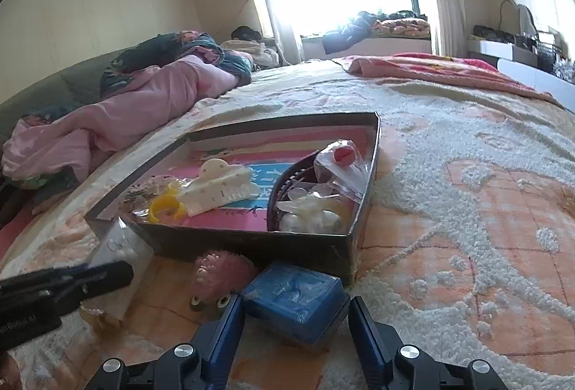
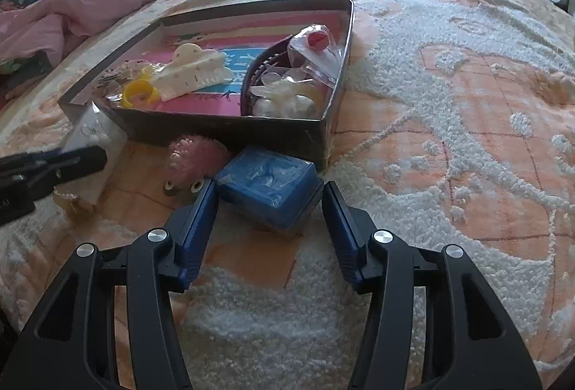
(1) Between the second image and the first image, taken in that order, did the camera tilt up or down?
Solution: Up
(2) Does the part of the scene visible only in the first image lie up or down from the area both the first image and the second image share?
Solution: Up
